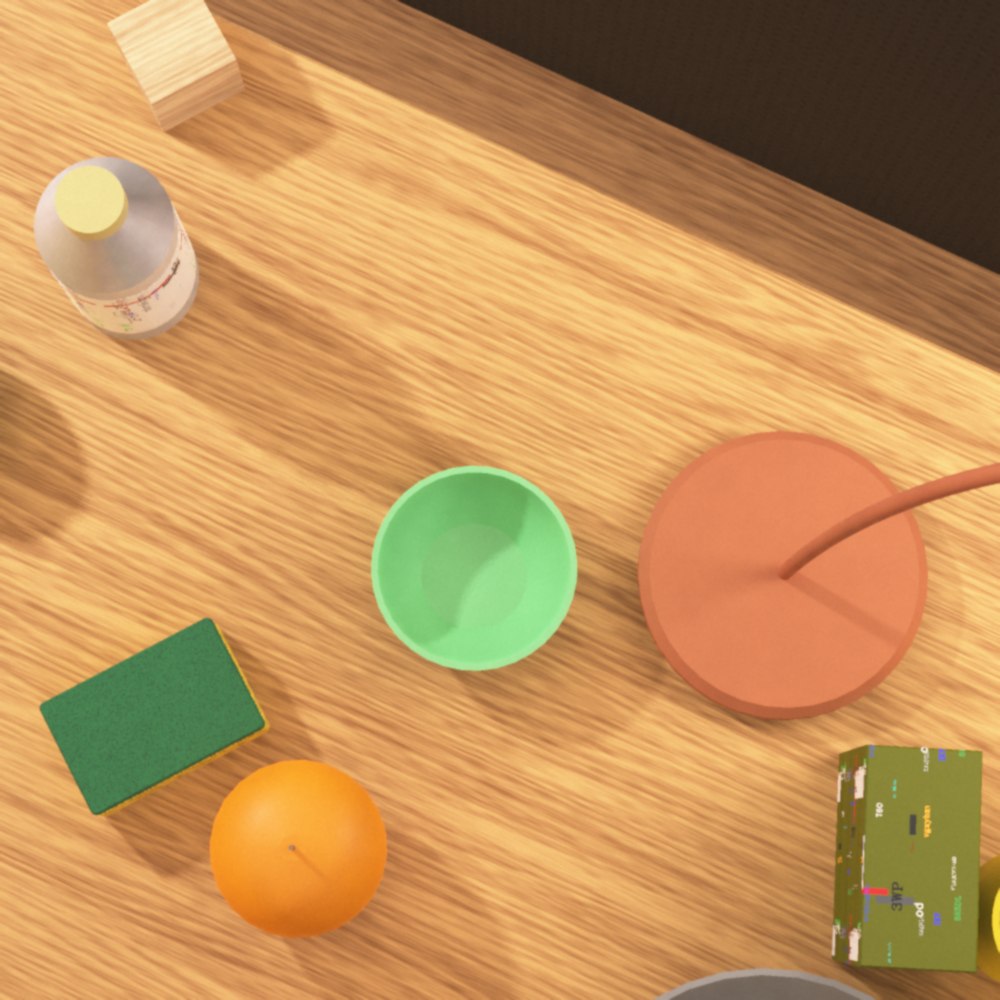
camera-to-bottle at pixel x=117, y=247 distance: 108.8 cm
the bottle at pixel x=117, y=247 to the point at x=686, y=352 straight line: 28.7 cm
sensor-to-block at pixel x=177, y=58 distance: 117.6 cm
the bowl at pixel x=474, y=568 depth value: 118.3 cm
depth of the box at pixel x=908, y=858: 108.2 cm
the point at x=814, y=341 camera range: 120.4 cm
lens-to-point at x=529, y=551 distance: 118.1 cm
